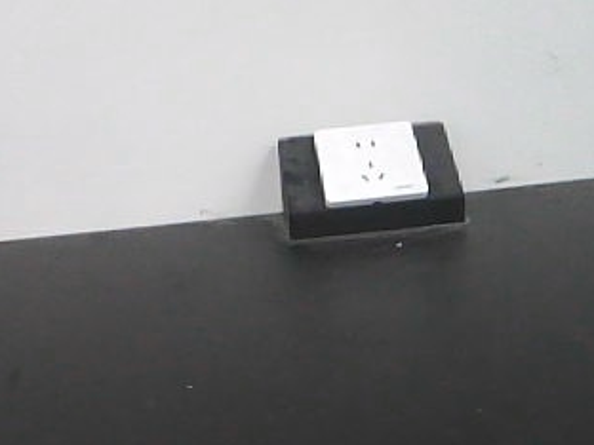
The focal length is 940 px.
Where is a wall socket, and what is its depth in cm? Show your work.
Position in the image: (372, 164)
Edge pixels: (321, 169), (419, 158)
Apparent size = √((419 - 321)² + (169 - 158)²) = 99 px
True size ≈ 8.5 cm
Distance = focal length · true size / apparent size = 940 · 8.5 / 99 = 80.7 cm
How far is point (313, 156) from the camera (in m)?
0.819
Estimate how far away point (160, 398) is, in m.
0.537
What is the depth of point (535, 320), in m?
0.591
